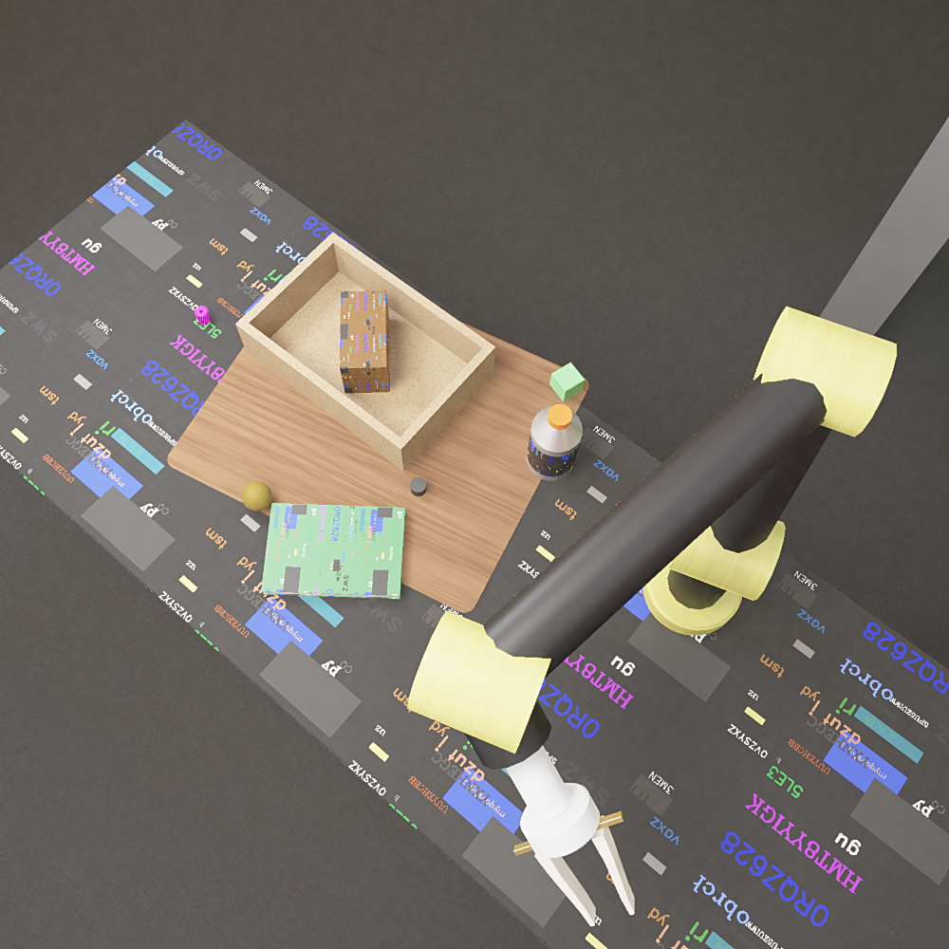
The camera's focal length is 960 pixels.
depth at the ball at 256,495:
4.2 ft.
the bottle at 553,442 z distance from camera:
4.1 ft.
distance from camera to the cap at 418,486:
4.3 ft.
